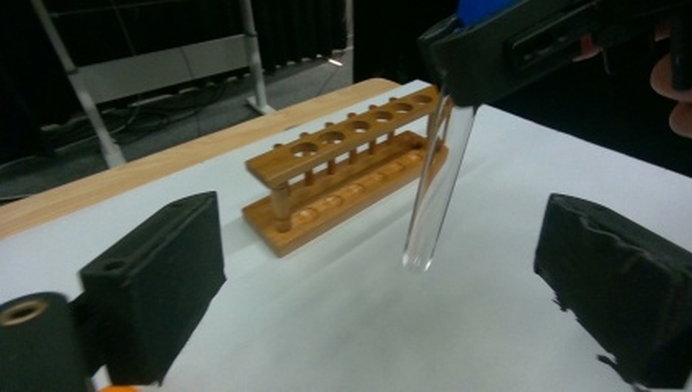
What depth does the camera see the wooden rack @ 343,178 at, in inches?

15.0 in.

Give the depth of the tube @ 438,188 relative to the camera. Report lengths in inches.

5.4 in.

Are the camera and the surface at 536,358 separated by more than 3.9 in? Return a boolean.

True

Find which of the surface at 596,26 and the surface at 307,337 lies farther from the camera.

The surface at 307,337.

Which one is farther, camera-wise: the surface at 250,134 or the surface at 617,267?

The surface at 250,134.

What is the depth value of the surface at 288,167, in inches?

10.8 in.

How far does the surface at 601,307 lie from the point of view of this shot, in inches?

2.9 in.

